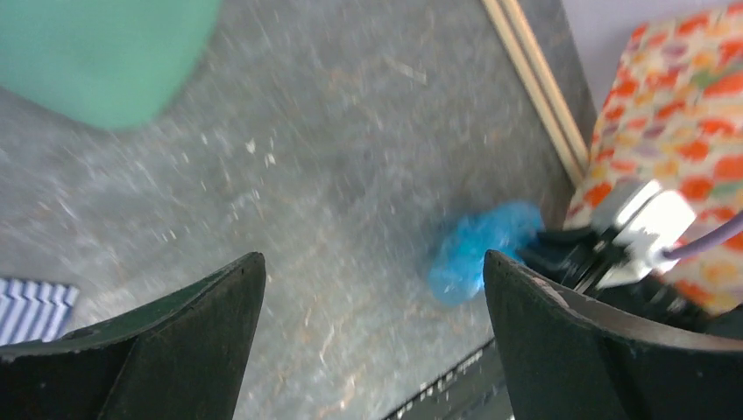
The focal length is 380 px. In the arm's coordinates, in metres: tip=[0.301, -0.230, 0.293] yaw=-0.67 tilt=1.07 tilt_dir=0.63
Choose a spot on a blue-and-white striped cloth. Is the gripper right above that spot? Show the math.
Blue-and-white striped cloth: pixel (37, 302)
Where the gripper would land: (259, 259)
Offset right in the picture: about -0.179 m
Offset up in the picture: about -0.035 m
Picture right, in the arm's axes = (cos(yaw), sin(yaw)) = (cos(-0.67), sin(-0.67)) = (0.784, -0.621)
Picture up, in the arm's axes = (-sin(yaw), cos(yaw)) = (0.621, 0.784)
Move = offset right * picture right + offset up * picture up = -0.179 * (0.784, -0.621) + (-0.035) * (0.621, 0.784) = (-0.162, 0.084) m
New position = tip + move = (0.301, -0.230) + (-0.162, 0.084) = (0.139, -0.146) m
Length of the move = sqrt((-0.162)^2 + 0.084^2) = 0.182 m
Lined up (within 0.02 m)? 0.182 >= 0.02, so no
